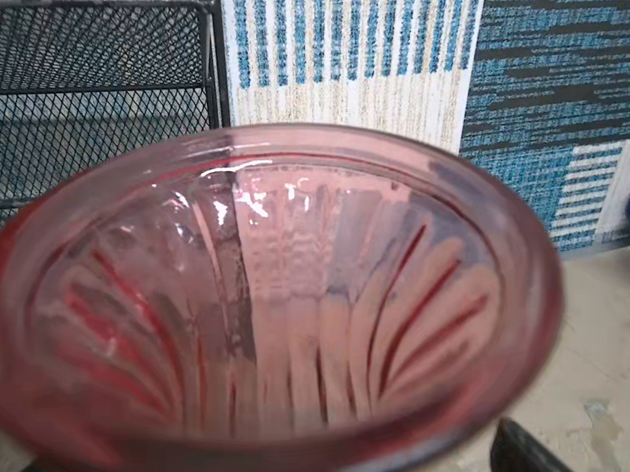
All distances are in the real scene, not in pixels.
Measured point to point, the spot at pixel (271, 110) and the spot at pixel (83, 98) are 5.3 inches apart.
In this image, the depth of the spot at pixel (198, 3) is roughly 9.5 inches.
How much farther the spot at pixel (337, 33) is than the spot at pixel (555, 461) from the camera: 8.7 inches.
